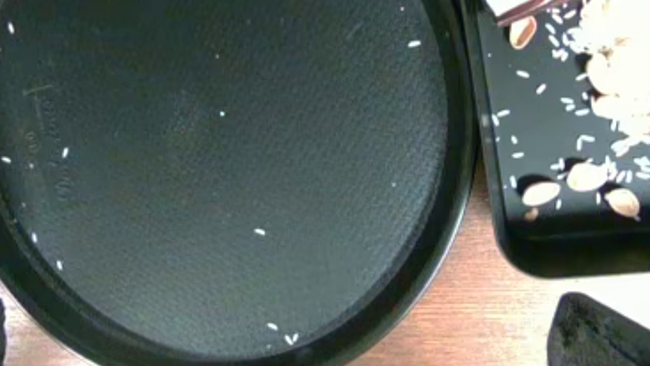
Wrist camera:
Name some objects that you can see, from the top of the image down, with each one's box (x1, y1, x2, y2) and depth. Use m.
nut shell: [508, 16, 538, 50]; 0.317 m
nut shell: [567, 162, 607, 192]; 0.315 m
nut shell: [522, 181, 561, 208]; 0.322 m
nut shell: [604, 188, 641, 220]; 0.310 m

